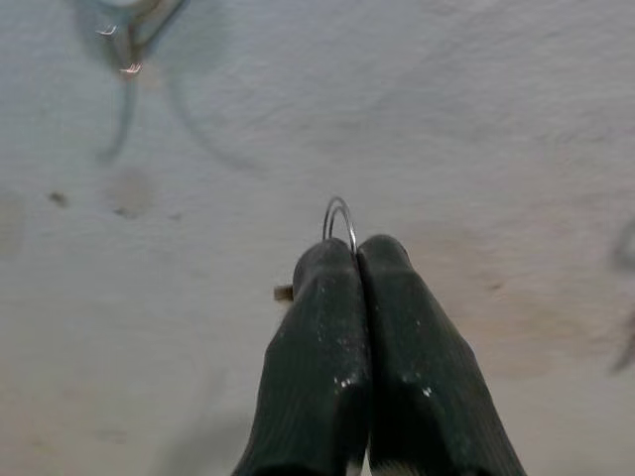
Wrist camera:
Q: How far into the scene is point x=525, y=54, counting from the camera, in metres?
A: 0.138 metres
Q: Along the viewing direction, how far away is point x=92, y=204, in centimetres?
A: 19.3 centimetres
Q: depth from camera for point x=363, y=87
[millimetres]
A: 152 millimetres
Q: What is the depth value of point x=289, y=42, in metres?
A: 0.148 metres
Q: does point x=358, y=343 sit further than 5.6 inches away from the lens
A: no
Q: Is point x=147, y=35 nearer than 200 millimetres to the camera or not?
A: yes
